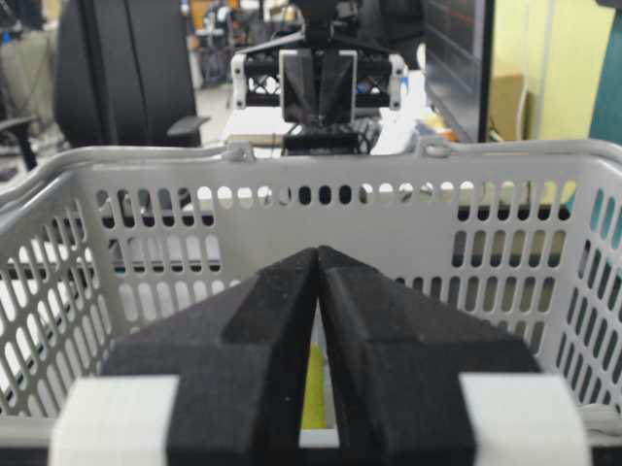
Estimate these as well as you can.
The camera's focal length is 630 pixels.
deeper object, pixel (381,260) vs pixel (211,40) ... pixel (211,40)
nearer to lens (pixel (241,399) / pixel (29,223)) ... pixel (241,399)
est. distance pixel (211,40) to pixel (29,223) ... 155.4 inches
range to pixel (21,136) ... 87.1 inches
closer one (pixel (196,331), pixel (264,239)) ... pixel (196,331)
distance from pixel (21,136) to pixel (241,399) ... 93.9 inches
